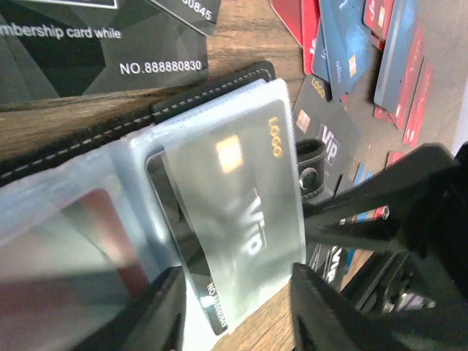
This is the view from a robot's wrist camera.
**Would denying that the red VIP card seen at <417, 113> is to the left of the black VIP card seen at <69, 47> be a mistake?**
no

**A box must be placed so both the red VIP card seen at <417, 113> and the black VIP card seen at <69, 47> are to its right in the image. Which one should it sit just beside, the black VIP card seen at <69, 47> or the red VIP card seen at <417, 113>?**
the black VIP card

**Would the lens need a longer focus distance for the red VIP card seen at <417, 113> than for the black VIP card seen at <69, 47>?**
yes

